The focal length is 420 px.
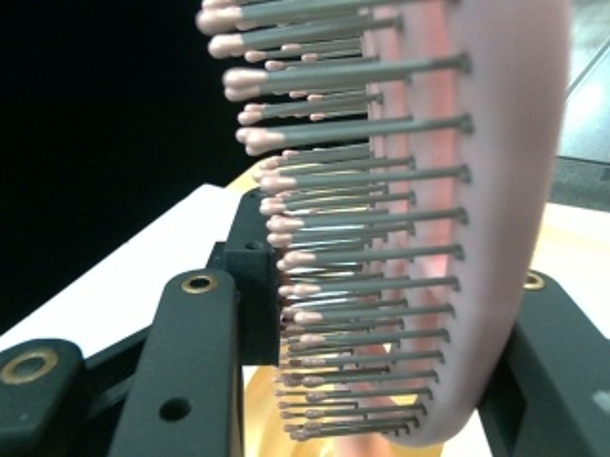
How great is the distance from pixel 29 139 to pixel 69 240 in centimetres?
23.5

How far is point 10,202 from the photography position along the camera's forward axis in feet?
2.816

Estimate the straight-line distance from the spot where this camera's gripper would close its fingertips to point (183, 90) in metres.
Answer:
0.878

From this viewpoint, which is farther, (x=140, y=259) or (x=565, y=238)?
(x=140, y=259)

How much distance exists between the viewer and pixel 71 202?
2.967 feet

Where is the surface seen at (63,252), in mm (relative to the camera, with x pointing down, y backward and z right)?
(54, -944, -550)

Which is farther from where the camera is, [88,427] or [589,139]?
[589,139]

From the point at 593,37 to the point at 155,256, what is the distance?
258.4cm

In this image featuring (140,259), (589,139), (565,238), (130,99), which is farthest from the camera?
(589,139)

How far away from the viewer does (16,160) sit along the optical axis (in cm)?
83.0

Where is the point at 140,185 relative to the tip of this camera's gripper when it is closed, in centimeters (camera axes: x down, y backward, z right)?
(-10.4, -82.9, -38.4)

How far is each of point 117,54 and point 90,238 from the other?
413 millimetres

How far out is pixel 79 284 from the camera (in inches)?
17.65

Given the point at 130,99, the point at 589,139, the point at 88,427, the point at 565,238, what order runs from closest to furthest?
the point at 88,427, the point at 565,238, the point at 130,99, the point at 589,139

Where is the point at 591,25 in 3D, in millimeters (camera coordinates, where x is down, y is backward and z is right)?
(-1109, -2231, 1566)

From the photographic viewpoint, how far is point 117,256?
47.0 cm

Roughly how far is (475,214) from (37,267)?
3.564 feet

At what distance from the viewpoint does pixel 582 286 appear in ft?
0.874

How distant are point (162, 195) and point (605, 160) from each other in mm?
1413

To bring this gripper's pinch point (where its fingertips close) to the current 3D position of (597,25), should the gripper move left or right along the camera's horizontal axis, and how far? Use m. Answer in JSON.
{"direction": "right", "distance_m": 1.571}

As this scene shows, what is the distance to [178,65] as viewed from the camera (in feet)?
2.843

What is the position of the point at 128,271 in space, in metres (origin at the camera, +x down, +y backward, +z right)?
(0.046, -0.441, -0.187)

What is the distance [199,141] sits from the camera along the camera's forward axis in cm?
94.9

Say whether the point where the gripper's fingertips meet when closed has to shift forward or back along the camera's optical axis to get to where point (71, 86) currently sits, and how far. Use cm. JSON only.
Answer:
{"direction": "forward", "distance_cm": 69.8}

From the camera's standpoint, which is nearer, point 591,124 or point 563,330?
point 563,330

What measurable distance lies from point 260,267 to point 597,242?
12.51 inches

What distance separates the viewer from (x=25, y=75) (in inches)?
30.55
